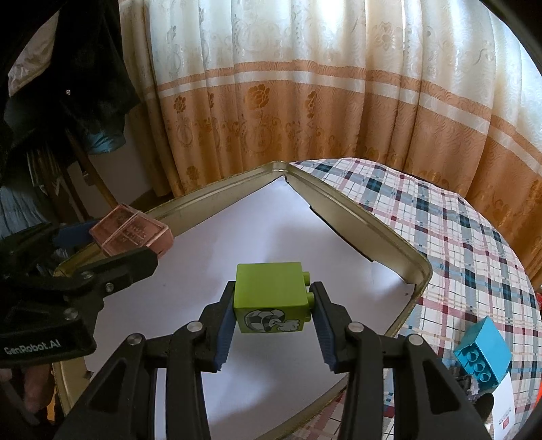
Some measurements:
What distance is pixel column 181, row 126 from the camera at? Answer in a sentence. Pixel column 181, row 126 is at a depth of 0.752 meters.
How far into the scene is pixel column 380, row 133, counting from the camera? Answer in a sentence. Seen from the camera, pixel column 380, row 133 lies at a depth of 0.418 meters.
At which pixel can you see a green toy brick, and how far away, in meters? column 271, row 291, 0.105 meters
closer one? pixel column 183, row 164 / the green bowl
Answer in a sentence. I can't tell, because I don't see any green bowl.
